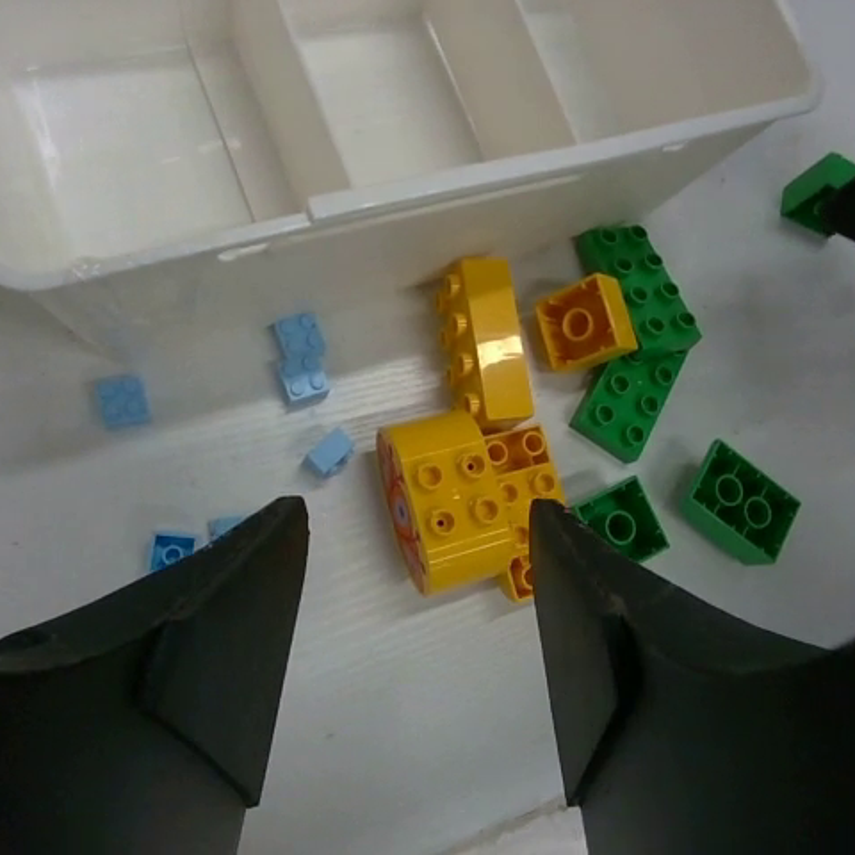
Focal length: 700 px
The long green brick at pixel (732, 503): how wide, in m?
around 0.046 m
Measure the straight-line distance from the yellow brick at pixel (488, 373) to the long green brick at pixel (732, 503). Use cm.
around 12.0 cm
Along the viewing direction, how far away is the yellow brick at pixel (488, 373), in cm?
around 26.0 cm
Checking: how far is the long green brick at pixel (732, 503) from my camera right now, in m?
around 0.291 m
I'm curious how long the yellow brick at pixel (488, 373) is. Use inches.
around 2.6 in
